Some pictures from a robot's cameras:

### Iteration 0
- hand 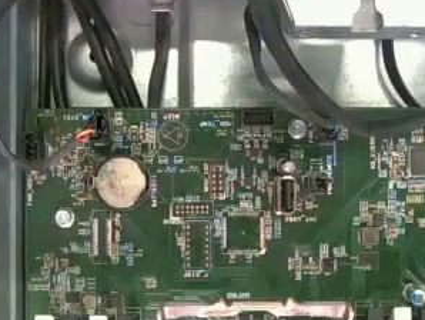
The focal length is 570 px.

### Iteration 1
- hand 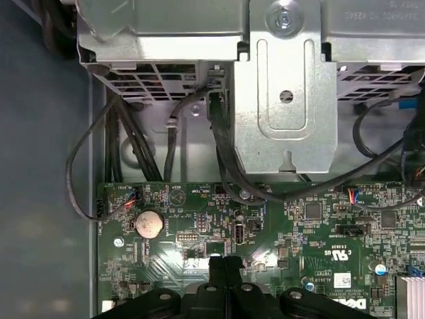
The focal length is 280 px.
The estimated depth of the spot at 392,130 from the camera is 23.0 cm.
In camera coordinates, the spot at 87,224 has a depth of 19.8 cm.
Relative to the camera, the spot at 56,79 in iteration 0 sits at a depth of 24.7 cm.
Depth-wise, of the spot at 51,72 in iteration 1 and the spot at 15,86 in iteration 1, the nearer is the spot at 15,86 in iteration 1.
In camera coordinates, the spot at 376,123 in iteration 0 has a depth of 21.8 cm.
